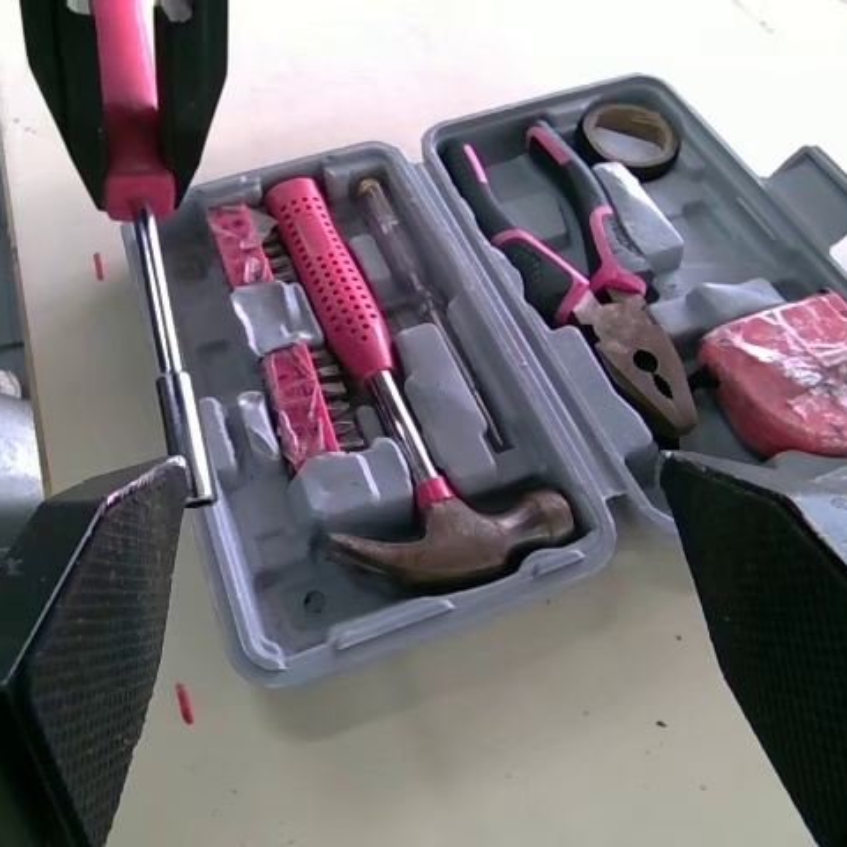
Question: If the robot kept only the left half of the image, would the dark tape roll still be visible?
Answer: no

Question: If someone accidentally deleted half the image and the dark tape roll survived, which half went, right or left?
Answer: left

